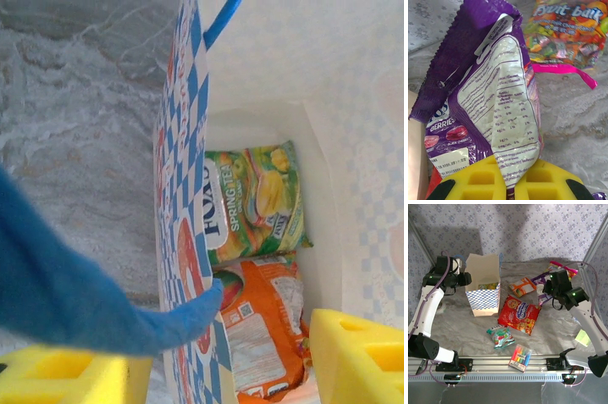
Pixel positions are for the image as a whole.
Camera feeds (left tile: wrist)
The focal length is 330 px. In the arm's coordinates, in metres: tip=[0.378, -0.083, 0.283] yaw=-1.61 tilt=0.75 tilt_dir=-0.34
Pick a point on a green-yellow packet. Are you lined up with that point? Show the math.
Green-yellow packet: pixel (251, 203)
Spot straight below the gripper: (164, 303)
Offset right in the picture ≈ 0.086 m
Offset up in the picture ≈ 0.102 m
Picture right, in the arm's axes = (cos(yaw), sin(yaw)) = (cos(-1.61), sin(-1.61)) = (-0.039, -0.999)
Picture up, in the arm's axes = (-sin(yaw), cos(yaw)) = (0.999, -0.039)
Move = offset right * picture right + offset up * picture up = 0.086 * (-0.039, -0.999) + 0.102 * (0.999, -0.039) = (0.099, -0.090) m
New position = tip + move = (0.378, -0.083) + (0.099, -0.090) = (0.477, -0.173) m
Length of the move = sqrt(0.099^2 + (-0.090)^2) = 0.134 m
Lined up (within 0.02 m)? 0.134 >= 0.02, so no
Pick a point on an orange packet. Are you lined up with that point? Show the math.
Orange packet: pixel (263, 326)
Spot straight below the gripper: (164, 303)
Offset right in the picture ≈ 0.090 m
Offset up in the picture ≈ -0.020 m
Picture right, in the arm's axes = (cos(yaw), sin(yaw)) = (cos(-1.61), sin(-1.61)) = (-0.039, -0.999)
Picture up, in the arm's axes = (-sin(yaw), cos(yaw)) = (0.999, -0.039)
Move = offset right * picture right + offset up * picture up = 0.090 * (-0.039, -0.999) + (-0.020) * (0.999, -0.039) = (-0.023, -0.089) m
New position = tip + move = (0.378, -0.083) + (-0.023, -0.089) = (0.355, -0.172) m
Length of the move = sqrt((-0.023)^2 + (-0.089)^2) = 0.092 m
Lined up (within 0.02 m)? 0.092 >= 0.02, so no
